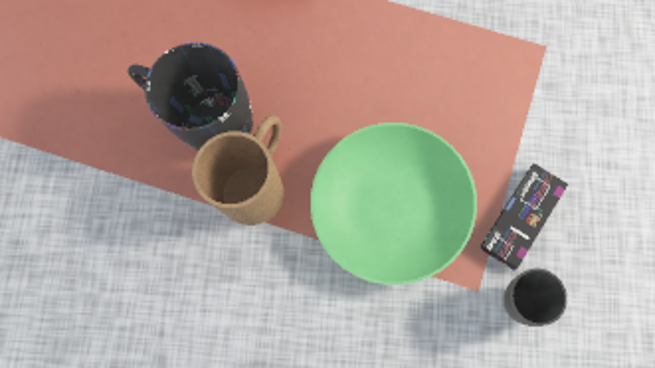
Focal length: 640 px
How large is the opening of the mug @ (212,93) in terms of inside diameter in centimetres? 9 centimetres.
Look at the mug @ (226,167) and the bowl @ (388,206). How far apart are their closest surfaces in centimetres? 3 centimetres.
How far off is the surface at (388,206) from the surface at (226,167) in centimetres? 18 centimetres.
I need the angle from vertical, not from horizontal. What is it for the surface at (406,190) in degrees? 90°.
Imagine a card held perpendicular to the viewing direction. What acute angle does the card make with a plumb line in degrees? 75°.
